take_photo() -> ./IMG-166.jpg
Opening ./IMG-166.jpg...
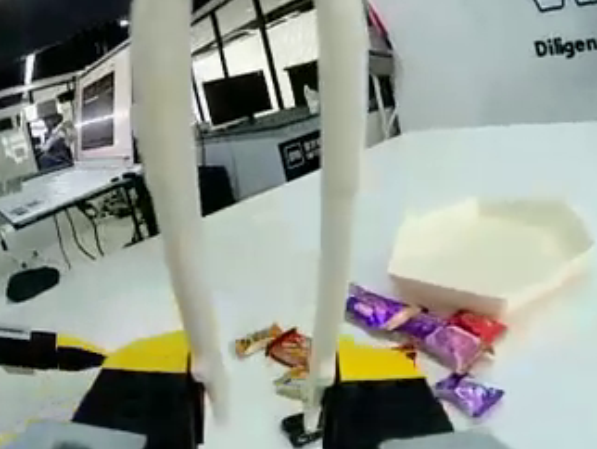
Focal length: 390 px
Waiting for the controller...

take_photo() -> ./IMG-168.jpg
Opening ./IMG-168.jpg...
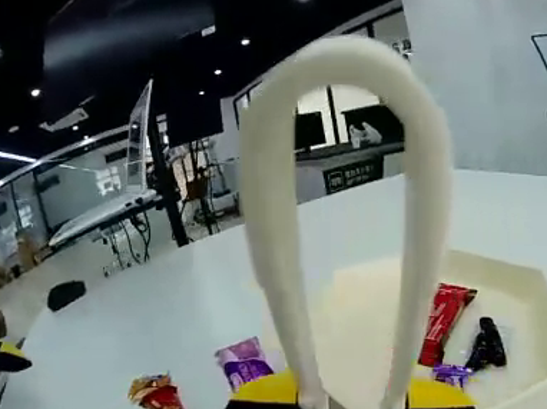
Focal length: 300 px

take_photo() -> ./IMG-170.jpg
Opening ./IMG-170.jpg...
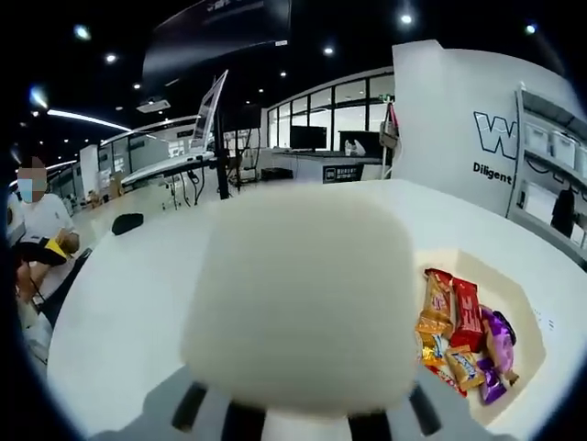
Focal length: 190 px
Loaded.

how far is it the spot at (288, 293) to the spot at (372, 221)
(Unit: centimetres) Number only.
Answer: 24.3
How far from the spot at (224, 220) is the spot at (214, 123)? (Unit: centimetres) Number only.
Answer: 41.1
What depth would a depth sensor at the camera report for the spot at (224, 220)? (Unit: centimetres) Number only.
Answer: 36.2
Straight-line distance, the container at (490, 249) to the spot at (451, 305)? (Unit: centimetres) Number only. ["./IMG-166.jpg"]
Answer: 11.8
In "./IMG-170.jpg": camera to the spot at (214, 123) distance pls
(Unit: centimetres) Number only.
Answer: 52.9
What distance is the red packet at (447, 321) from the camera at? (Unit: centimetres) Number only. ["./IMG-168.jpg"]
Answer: 17.6
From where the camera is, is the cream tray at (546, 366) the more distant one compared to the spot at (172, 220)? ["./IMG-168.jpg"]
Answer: No
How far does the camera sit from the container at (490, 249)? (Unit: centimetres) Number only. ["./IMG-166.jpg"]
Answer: 37.6
